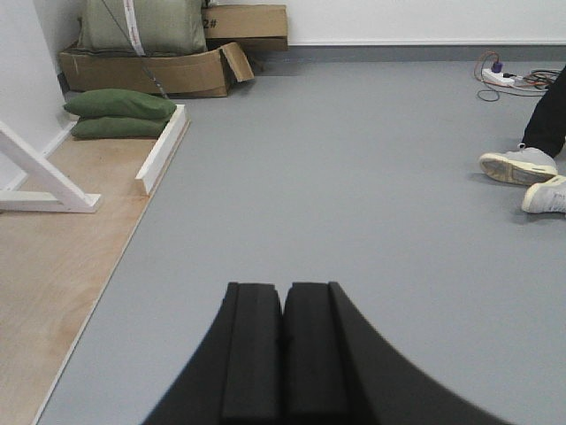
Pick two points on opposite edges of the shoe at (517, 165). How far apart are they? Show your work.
True size ≈ 12.3 cm
Edges: (516, 152), (520, 183)
Size in pixels = √((520 − 516)² + (183 − 152)²) = 31 px
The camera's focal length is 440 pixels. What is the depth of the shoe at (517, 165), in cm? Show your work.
Depth = focal length × true size / size in pixels = 440 × 12.3 / 31 = 174.6 cm
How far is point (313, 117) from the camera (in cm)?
224.9
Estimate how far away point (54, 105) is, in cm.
204.2
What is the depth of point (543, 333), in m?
1.17
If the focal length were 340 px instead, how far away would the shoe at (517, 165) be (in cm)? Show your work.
Depth = focal length × true size / size in pixels = 340 × 12.3 / 31 = 134.9 cm
